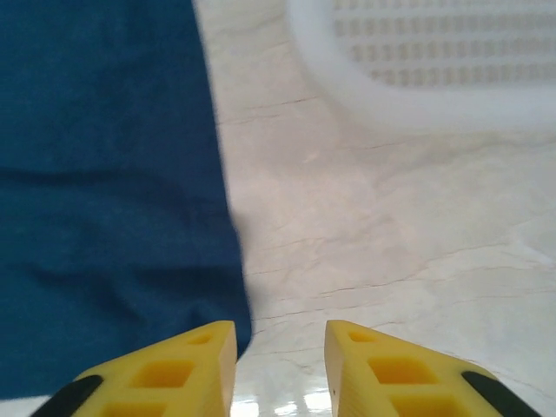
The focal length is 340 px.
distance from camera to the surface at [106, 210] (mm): 192
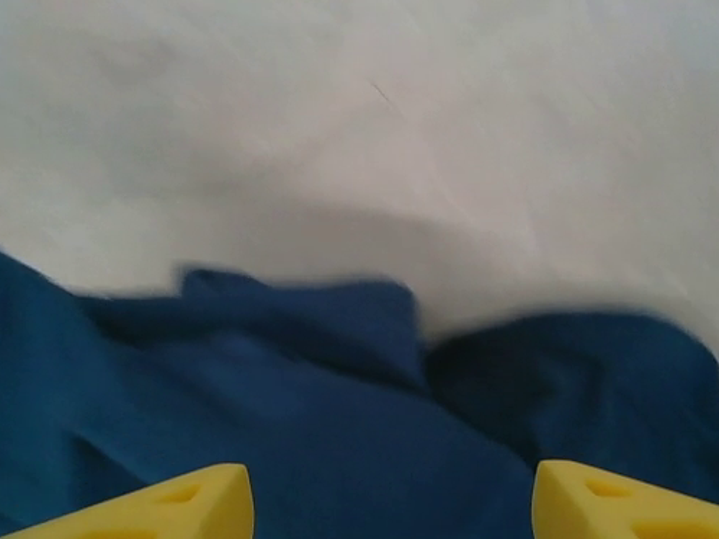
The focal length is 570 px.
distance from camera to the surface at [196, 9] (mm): 443
